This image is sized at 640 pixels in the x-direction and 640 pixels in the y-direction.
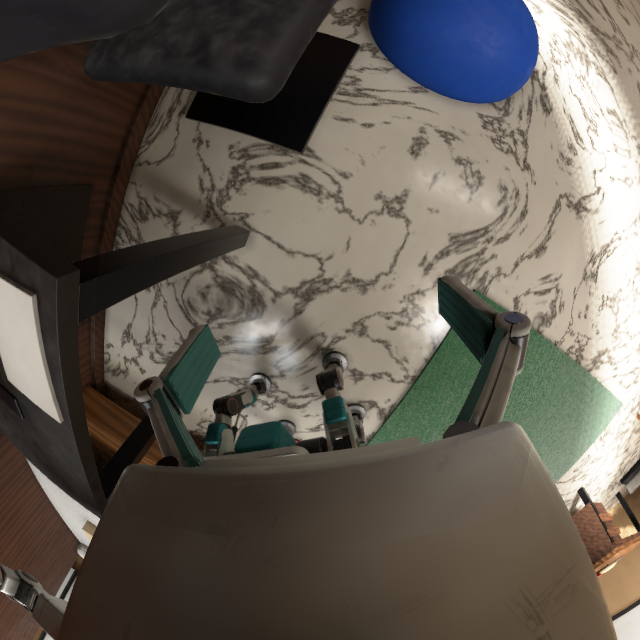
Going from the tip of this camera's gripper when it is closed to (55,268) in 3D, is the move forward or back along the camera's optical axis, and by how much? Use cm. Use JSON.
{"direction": "forward", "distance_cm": 5.4}

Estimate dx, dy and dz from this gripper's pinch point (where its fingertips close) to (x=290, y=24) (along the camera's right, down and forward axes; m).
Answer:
(-0.045, -0.430, 0.082)

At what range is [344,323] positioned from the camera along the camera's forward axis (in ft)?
3.365

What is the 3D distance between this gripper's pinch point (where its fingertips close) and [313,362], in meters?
0.938

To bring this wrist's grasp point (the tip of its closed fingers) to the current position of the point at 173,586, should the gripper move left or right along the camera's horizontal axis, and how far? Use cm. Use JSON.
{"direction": "left", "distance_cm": 2.6}

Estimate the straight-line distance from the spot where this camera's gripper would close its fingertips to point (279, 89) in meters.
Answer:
0.397

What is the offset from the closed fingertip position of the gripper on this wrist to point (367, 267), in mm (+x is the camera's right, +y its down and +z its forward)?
(159, -176, 773)

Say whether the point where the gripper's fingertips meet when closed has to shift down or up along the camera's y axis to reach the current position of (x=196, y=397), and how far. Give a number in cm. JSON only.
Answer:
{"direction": "down", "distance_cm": 4.4}

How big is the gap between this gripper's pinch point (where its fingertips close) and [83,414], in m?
0.456

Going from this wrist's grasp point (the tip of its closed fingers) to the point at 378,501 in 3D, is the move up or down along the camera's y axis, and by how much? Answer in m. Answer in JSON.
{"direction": "down", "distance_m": 0.032}

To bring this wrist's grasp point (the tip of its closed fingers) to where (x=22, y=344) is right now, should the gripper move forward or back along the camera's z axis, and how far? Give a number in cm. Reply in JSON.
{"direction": "forward", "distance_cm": 7.6}

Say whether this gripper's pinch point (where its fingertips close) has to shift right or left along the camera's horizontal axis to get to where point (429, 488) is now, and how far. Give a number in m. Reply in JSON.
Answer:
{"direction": "right", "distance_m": 0.017}

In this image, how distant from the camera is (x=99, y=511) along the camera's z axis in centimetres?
44.3

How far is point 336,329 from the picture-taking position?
103.7cm

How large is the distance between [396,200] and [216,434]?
926 millimetres

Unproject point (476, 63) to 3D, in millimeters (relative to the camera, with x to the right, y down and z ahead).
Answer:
(453, -743, 495)

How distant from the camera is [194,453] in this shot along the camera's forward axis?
0.083 metres

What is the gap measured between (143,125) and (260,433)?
1157 mm

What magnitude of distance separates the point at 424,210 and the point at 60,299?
3.151 ft

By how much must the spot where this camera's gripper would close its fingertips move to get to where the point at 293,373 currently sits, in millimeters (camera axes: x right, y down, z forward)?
(-107, 215, 949)
